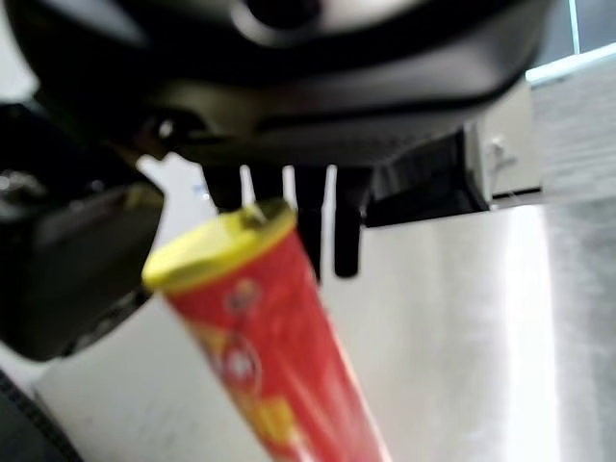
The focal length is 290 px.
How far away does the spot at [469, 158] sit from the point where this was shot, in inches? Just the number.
38.8
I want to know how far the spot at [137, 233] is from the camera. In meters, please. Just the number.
0.076
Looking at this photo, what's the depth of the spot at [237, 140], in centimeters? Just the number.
6.5
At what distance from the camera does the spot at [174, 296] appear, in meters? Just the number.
0.114
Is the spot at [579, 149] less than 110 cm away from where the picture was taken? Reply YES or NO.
NO
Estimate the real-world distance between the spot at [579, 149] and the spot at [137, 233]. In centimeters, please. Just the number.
252.6
